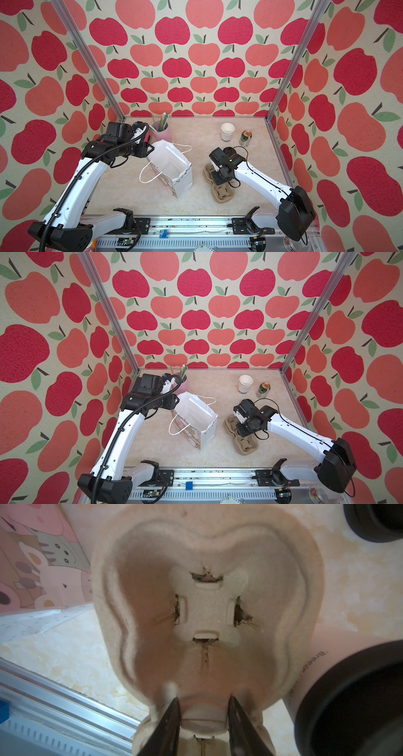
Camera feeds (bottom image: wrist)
I need to move sideways to line up with the takeout coffee seen at (349, 695), and the move is 7 cm right.
In the tool frame, the up-or-down offset from the tool line to the takeout coffee seen at (349, 695) is 3 cm up.
The estimated depth of the takeout coffee seen at (349, 695) from the camera is 6 cm.
